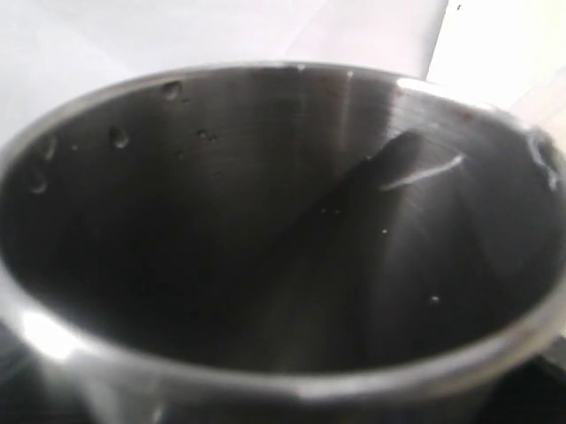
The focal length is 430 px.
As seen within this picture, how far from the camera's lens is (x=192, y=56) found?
38.2 centimetres

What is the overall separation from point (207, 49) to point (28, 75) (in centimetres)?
14.2

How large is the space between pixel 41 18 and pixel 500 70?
0.392 metres

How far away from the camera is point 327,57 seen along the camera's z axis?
44.8 centimetres

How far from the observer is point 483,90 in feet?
1.354

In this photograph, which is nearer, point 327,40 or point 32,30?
point 32,30

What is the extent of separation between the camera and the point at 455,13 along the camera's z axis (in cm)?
51.8

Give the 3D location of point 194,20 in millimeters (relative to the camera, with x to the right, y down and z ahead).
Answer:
(-76, -150, 382)

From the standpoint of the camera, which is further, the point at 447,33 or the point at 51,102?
the point at 447,33

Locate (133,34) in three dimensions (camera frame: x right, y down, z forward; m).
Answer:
(-0.122, -0.131, 0.362)

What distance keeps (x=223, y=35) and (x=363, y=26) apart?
0.170 metres

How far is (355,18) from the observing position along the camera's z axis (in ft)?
1.551

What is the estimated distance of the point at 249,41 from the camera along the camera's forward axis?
40.5 centimetres

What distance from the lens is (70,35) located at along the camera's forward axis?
0.339 meters

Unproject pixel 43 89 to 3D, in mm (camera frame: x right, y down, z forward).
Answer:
(-174, -75, 323)

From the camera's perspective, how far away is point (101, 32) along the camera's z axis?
35.1cm

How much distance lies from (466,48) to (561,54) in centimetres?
12.4

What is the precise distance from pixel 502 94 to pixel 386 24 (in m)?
0.167

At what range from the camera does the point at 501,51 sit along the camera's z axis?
41.7 cm

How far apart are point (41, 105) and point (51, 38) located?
0.055m
